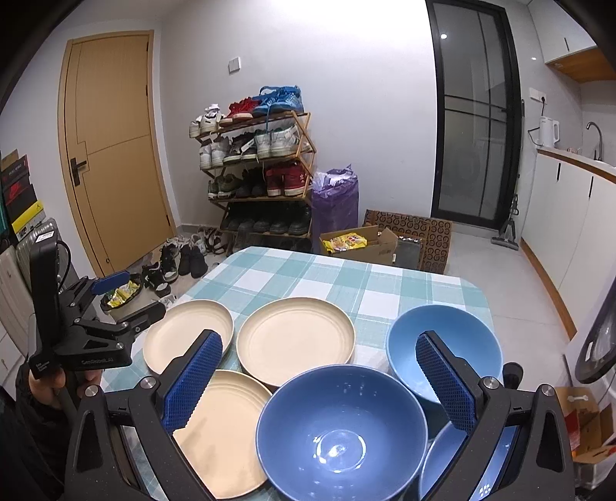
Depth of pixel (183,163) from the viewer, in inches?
64.5 inches, roughly.
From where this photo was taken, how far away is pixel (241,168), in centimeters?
Maybe 134.8 centimeters.
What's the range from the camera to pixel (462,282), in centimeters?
Estimated at 49.3 centimeters.
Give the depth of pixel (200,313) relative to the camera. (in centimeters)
Looks like 44.4 centimeters.
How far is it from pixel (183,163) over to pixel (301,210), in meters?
About 1.242 meters, straight-line.
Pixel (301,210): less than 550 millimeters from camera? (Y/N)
N
